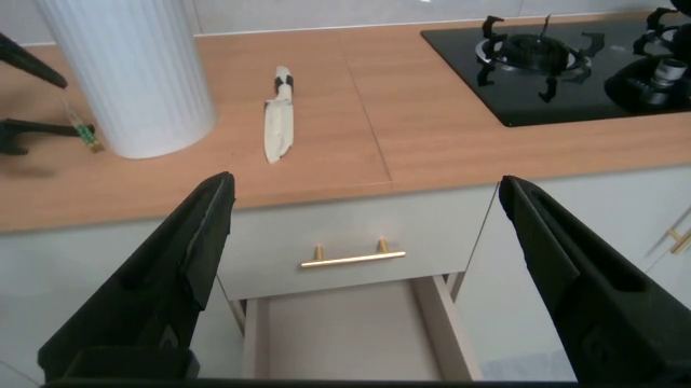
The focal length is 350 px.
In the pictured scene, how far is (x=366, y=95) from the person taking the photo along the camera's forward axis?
0.50 meters

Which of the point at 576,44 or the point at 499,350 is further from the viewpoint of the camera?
the point at 499,350

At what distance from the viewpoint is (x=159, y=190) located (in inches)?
14.05

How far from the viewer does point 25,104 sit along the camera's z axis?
0.51 meters

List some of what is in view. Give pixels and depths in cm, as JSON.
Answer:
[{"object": "brass handle", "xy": [351, 259], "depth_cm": 42.4}]

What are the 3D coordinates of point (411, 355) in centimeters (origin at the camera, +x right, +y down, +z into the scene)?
(11.7, 25.4, 55.8)

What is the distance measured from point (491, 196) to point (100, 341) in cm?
40.3

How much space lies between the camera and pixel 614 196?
429mm

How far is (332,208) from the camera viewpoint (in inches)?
15.07

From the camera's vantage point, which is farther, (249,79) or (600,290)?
(249,79)

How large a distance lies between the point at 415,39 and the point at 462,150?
1.183ft

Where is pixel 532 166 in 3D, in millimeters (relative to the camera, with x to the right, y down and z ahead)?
(205, -28, 371)

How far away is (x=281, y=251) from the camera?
0.43 meters

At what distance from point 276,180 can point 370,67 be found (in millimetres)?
300

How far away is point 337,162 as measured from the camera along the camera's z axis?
382 mm

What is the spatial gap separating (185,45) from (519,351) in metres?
0.82

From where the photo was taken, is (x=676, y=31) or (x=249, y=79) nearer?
(x=249, y=79)

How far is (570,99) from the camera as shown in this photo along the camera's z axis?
18.57 inches
